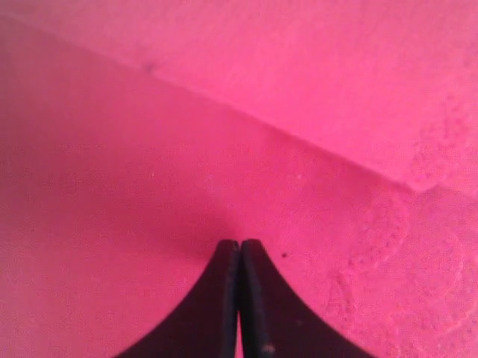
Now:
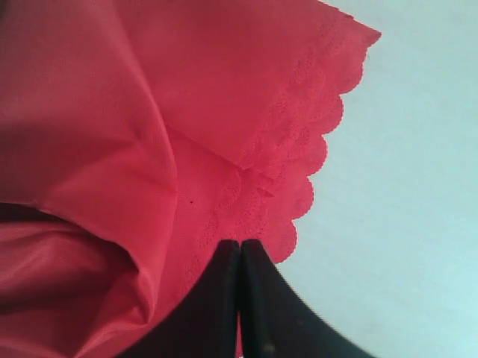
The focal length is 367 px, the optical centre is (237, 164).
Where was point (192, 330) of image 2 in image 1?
on the gripper
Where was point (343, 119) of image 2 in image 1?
out of view
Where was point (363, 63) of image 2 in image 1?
out of view
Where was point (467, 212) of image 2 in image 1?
out of view
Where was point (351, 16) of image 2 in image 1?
out of view
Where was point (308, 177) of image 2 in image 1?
out of view
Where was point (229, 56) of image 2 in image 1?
out of view
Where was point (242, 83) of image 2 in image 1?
out of view
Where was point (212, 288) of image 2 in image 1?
on the gripper
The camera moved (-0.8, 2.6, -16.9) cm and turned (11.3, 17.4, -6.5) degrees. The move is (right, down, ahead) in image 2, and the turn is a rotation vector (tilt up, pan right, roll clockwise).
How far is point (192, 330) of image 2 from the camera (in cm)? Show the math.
Same point in image 1: it moves with the camera, so can't triangulate
Depth by eye ≈ 6.9 cm
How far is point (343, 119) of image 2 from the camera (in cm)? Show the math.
Same point in image 1: out of view, so can't triangulate
Depth by eye ≈ 28.9 cm
